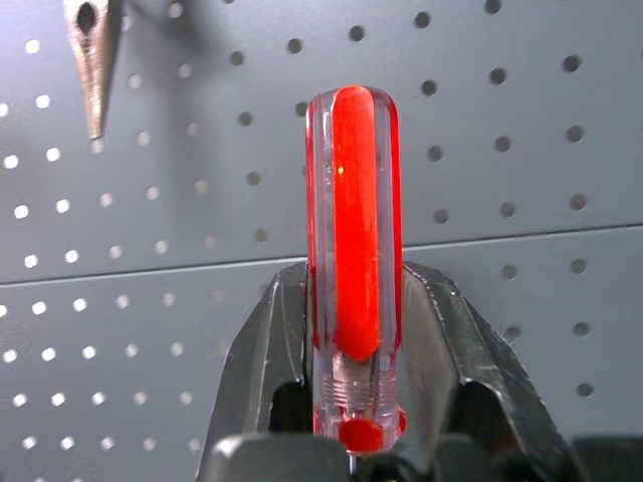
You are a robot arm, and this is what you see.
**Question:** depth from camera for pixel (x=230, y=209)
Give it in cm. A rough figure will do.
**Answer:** 17 centimetres.

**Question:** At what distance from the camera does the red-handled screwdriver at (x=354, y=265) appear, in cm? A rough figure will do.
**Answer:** 9 centimetres.

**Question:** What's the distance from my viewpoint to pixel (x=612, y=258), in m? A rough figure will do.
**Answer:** 0.14 metres.

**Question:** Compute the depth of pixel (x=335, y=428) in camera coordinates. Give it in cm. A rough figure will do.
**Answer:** 10 centimetres.

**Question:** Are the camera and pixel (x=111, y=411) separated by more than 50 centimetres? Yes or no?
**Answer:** No.

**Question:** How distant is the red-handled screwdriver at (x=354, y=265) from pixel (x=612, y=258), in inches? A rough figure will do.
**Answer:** 4 inches.

